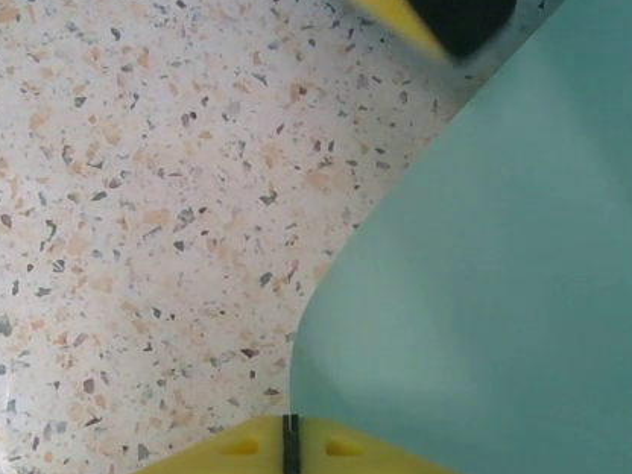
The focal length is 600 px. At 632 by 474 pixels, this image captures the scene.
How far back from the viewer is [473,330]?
5.13 inches

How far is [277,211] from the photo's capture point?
12.7 centimetres

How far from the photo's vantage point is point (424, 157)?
13.5 centimetres

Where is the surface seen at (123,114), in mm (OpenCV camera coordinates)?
(-41, -26, 124)

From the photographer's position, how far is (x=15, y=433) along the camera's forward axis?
0.362ft

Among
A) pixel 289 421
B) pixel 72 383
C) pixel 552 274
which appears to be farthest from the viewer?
pixel 552 274

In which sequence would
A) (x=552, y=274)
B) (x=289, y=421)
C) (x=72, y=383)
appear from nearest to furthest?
(x=289, y=421) < (x=72, y=383) < (x=552, y=274)

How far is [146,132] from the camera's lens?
124mm

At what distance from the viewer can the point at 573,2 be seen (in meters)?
0.15

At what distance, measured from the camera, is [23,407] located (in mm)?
111

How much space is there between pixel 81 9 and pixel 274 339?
8.2cm

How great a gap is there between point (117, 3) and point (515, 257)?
104mm

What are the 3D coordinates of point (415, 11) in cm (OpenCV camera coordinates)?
(1.4, -3.1, 8.3)

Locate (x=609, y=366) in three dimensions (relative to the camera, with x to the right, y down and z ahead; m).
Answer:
(0.065, 0.029, 0.135)

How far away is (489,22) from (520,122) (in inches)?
2.00

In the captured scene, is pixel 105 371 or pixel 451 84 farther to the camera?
pixel 451 84

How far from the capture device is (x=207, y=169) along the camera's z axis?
12.6 cm

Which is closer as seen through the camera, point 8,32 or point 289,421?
point 289,421

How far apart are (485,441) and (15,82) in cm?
12.4

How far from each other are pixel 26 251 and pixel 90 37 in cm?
4.8

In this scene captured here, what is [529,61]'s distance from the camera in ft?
0.47

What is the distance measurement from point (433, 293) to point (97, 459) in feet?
0.25
